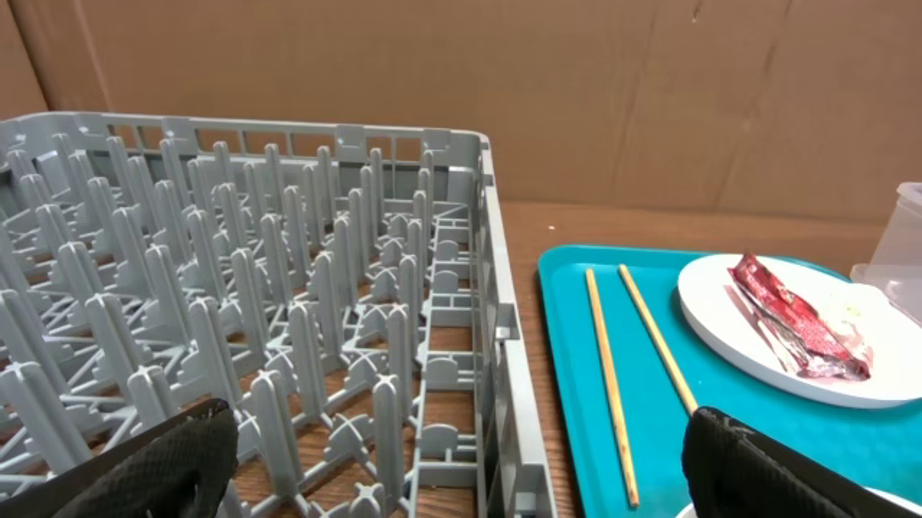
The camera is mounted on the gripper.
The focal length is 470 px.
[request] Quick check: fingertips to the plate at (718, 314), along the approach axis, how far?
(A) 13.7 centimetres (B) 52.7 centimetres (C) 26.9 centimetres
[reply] C
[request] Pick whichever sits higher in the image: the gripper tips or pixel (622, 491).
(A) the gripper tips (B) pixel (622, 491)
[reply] A
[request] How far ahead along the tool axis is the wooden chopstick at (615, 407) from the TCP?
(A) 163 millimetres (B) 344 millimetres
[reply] A
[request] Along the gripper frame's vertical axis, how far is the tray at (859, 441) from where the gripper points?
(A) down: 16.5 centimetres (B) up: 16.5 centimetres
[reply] A
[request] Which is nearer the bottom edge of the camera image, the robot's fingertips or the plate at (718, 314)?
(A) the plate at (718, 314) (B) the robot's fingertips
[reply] B
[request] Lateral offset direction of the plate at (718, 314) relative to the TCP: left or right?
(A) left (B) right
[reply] B
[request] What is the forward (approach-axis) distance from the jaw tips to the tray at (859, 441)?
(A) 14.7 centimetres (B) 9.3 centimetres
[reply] A
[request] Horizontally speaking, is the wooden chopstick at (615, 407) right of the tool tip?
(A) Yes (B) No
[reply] A
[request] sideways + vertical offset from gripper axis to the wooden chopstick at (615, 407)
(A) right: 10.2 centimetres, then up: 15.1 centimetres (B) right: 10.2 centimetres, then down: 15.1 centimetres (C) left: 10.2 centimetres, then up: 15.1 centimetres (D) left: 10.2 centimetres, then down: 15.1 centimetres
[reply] B
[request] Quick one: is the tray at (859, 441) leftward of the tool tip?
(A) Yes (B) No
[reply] B
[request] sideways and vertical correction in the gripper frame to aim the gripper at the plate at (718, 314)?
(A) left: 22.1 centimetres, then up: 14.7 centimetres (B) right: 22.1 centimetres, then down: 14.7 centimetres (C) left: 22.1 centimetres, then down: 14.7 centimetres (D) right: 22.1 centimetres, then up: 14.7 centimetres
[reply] B
